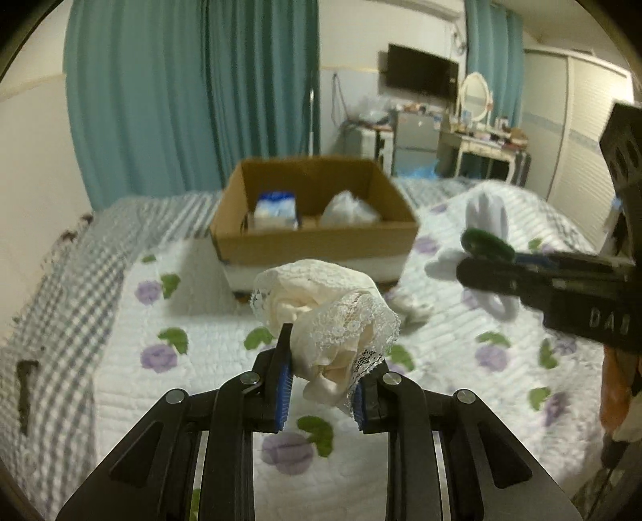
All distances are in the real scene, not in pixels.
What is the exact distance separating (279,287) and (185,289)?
22.3 cm

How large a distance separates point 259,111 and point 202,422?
2.140 metres

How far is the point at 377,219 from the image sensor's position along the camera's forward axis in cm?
31.4

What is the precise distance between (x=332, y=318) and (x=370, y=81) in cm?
217.8

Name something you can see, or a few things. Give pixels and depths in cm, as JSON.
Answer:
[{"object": "quilt", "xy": [210, 360], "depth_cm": 22.7}, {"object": "cardboard box", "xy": [313, 240], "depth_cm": 21.9}]

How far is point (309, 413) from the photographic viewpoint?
0.634 feet

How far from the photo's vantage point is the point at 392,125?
5.033ft

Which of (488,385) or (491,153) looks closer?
(488,385)

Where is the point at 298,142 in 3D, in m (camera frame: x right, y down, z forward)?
(-0.162, -1.077, 1.902)

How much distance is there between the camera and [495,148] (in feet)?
5.009

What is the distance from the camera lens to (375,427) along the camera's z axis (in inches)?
2.71

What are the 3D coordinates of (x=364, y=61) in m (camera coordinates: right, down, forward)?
(0.384, -1.678, 1.454)

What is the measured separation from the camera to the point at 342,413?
7.62 inches

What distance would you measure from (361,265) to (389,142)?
165.5cm

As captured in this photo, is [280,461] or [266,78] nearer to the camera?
[280,461]

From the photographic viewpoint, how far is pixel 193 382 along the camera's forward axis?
20.6 centimetres

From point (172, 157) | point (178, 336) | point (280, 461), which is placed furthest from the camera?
point (172, 157)

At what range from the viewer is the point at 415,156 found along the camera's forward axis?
1.650 m
